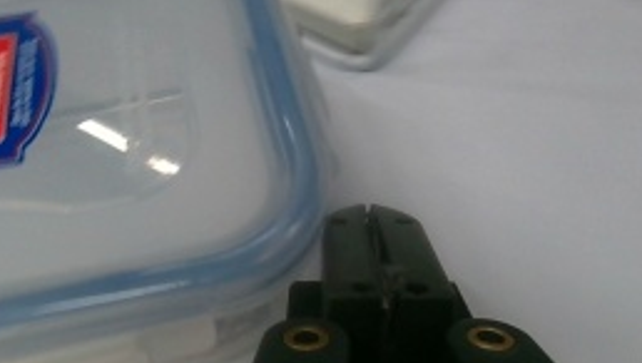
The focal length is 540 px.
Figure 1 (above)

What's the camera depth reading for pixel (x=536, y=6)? Approx. 0.184 meters.
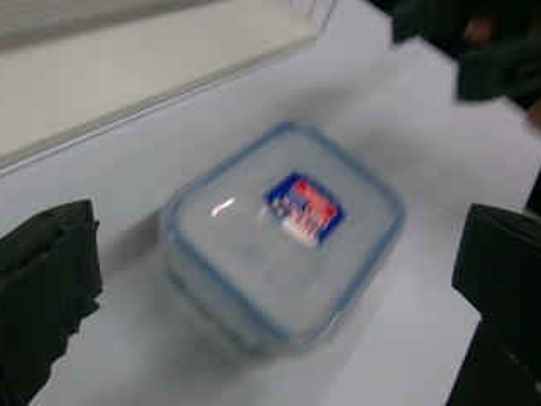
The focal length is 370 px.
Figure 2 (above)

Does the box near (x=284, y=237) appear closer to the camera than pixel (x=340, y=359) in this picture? Yep.
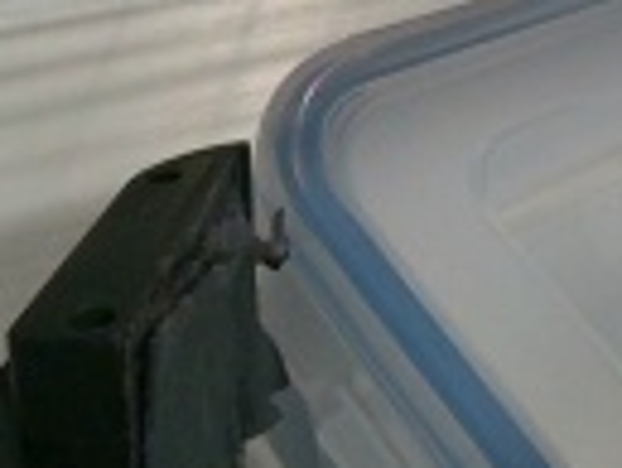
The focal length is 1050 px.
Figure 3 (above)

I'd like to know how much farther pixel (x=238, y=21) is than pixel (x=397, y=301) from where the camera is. Approx. 0.106 meters.
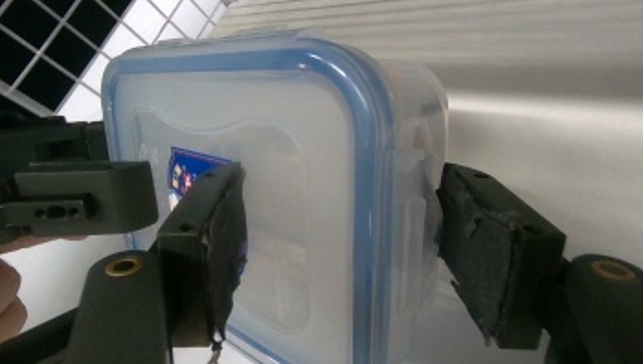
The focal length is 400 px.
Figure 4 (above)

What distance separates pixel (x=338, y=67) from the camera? Approx. 0.075 meters.
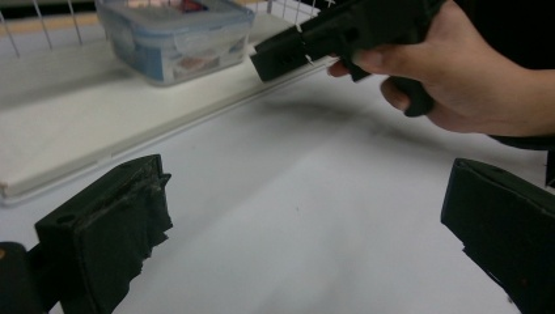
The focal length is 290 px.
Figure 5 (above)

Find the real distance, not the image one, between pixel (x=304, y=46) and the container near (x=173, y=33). Approx. 0.104 meters.
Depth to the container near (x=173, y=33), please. Approx. 0.222 meters.
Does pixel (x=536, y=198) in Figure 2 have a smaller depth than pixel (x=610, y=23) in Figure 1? Nope.
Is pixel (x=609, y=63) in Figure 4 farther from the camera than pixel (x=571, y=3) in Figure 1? Nope.
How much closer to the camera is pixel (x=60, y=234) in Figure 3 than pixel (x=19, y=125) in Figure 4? 0.024 meters.
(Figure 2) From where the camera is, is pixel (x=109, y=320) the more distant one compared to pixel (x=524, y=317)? Yep.
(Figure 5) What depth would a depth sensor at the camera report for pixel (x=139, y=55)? Approx. 0.237 meters.
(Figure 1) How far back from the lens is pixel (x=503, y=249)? Approx. 0.132 meters.
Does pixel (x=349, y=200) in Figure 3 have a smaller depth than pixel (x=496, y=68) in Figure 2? Yep.
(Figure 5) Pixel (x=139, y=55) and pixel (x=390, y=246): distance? Approx. 0.243 meters.
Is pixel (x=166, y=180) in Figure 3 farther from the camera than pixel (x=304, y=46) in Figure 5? Nope.
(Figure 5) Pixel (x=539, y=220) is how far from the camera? Approx. 0.063 meters.
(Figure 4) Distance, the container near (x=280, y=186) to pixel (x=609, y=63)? Approx. 0.135 meters.
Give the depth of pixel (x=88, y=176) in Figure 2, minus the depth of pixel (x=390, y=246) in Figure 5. 0.028 meters.
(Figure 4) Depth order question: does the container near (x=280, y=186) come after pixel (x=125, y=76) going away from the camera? Nope.
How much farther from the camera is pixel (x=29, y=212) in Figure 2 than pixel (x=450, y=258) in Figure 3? 0.093 meters.
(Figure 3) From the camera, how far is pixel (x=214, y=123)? Approx. 0.177 meters.
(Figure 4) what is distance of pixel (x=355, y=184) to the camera Approx. 0.077 meters.
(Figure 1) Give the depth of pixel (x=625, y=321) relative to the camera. Approx. 0.121 meters.
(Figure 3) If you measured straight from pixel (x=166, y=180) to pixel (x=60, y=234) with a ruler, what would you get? Approx. 0.069 meters.
